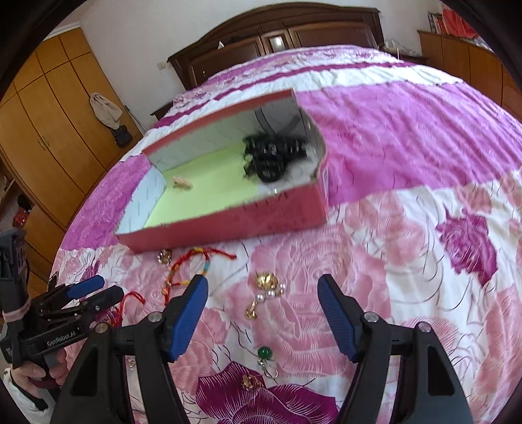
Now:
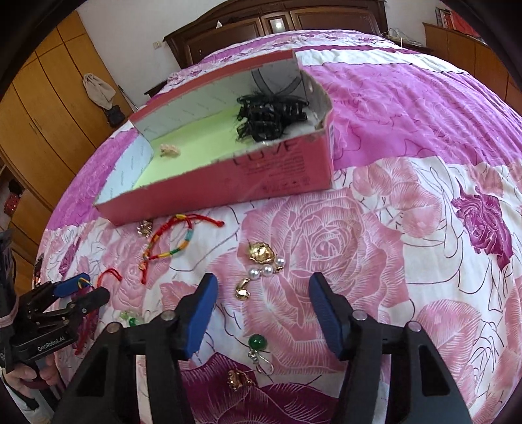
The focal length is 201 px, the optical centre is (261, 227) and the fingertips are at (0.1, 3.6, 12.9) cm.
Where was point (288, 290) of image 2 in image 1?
[288, 309]
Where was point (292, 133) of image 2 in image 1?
[292, 171]
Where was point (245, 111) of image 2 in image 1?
[250, 150]
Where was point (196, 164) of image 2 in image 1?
[210, 205]
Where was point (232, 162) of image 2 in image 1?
[242, 208]
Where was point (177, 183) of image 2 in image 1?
[195, 223]
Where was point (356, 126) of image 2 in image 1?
[350, 162]
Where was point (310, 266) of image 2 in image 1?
[308, 290]
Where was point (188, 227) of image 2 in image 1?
[205, 259]
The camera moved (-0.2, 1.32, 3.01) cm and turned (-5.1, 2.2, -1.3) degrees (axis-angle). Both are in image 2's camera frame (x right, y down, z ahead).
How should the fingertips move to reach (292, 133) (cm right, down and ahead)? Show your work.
Match in image 1: (292, 171)
Lens distortion: too large to triangulate
Estimated depth ~ 19.5 cm
Right of the camera ~ 3.3 cm
Down from the camera ~ -10.0 cm
From the fingertips = (right, down, depth) - fingertips = (3.3, -10.0, 19.5) - (0.1, 3.6, 12.9) = (3.2, -13.6, 6.6) cm
Between the fingers? no
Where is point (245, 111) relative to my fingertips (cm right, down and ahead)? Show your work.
Match in image 1: (250, 150)
Lens distortion: too large to triangulate
Estimated depth ~ 20.6 cm
Right of the camera ~ -1.9 cm
Down from the camera ~ -13.5 cm
From the fingertips = (right, down, depth) - fingertips = (-1.9, -13.5, 20.6) - (0.1, 3.6, 12.9) = (-2.0, -17.1, 7.7) cm
Between the fingers? no
